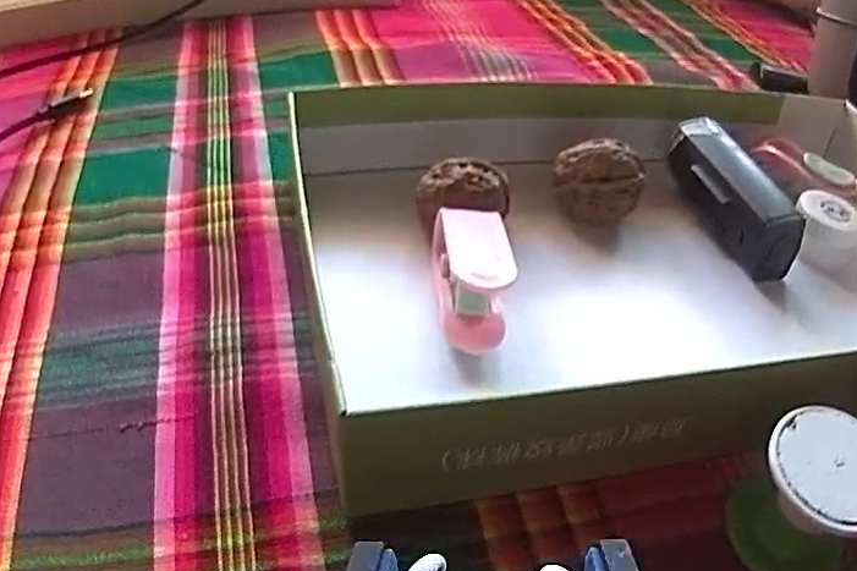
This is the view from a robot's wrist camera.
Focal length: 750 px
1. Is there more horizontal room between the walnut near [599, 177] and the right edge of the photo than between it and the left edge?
no
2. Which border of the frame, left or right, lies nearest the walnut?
right
